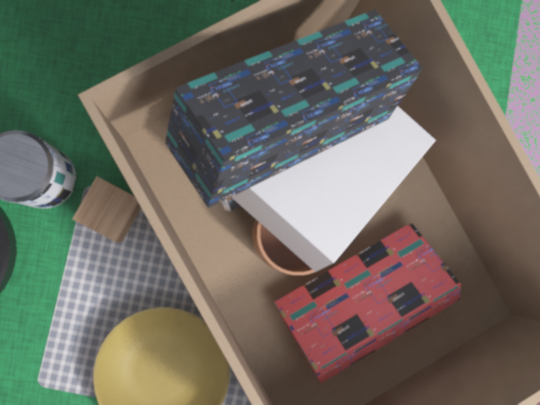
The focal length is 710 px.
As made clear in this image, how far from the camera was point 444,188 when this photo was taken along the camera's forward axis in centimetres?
79.8

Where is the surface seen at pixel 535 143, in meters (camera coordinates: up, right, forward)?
(0.121, 0.549, 1.460)

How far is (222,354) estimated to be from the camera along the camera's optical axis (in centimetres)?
75.1

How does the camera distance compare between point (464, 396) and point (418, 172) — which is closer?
point (464, 396)

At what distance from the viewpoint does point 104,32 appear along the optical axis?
790 millimetres

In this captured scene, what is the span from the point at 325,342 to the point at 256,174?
23.8 centimetres

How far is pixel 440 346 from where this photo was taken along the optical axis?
31.44 inches

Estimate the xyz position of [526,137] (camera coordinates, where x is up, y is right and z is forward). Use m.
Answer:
(0.135, 0.530, 1.459)

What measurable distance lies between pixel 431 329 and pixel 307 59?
38.3 centimetres

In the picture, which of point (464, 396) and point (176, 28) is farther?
point (176, 28)

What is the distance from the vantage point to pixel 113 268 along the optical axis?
0.775m

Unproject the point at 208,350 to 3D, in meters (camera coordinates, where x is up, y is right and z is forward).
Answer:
(-0.159, -0.065, 0.765)

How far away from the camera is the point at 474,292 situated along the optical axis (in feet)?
2.643

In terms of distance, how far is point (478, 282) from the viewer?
807mm

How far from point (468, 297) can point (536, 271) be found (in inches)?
5.32

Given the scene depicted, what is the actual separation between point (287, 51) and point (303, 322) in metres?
0.302

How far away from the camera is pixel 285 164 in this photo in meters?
0.582

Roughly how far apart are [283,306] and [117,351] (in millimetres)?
181

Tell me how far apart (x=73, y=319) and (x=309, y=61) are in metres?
0.398

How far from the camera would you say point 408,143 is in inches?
25.94

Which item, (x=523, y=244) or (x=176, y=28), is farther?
(x=176, y=28)
